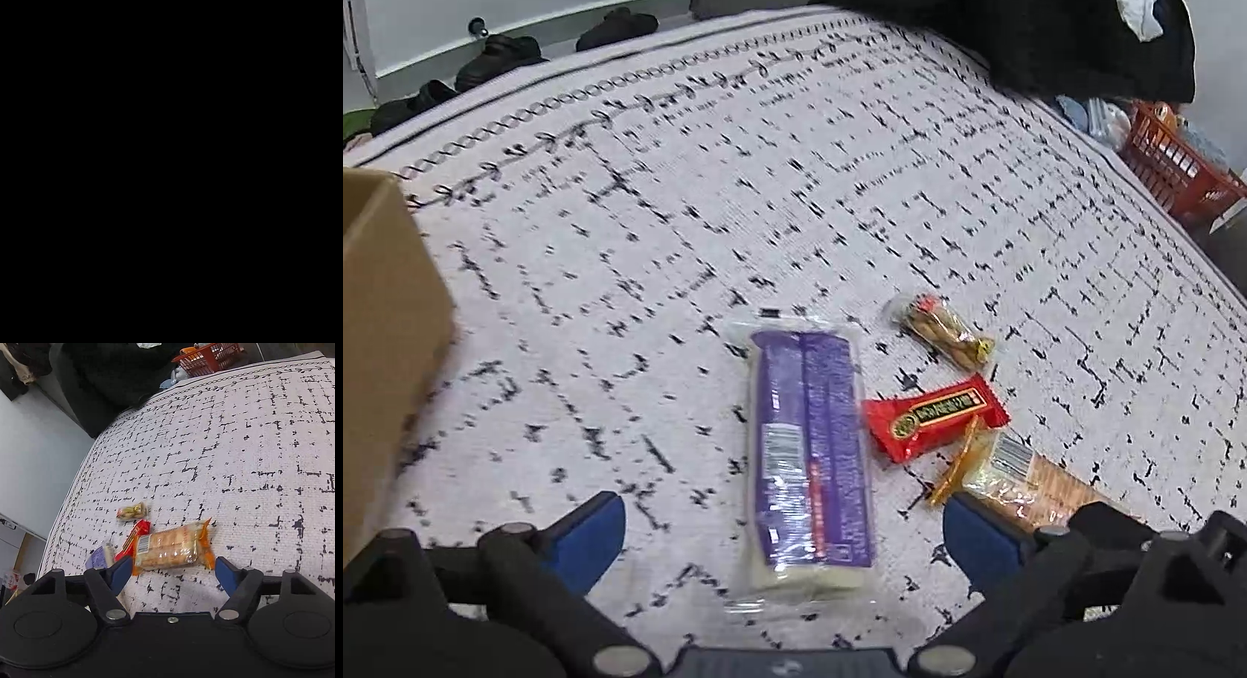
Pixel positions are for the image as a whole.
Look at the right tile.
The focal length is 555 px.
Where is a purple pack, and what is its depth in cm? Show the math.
Position in the image: (810, 459)
Edges: (748, 454), (866, 445)
Size in pixels = sqrt((866 - 748)^2 + (454 - 445)^2) = 118 px
Physical size: about 4.6 cm
Distance = focal length * physical size / size in pixels = 555 * 4.6 / 118 = 21.6 cm
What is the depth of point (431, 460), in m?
0.192
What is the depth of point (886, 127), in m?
0.374
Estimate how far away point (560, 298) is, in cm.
24.7
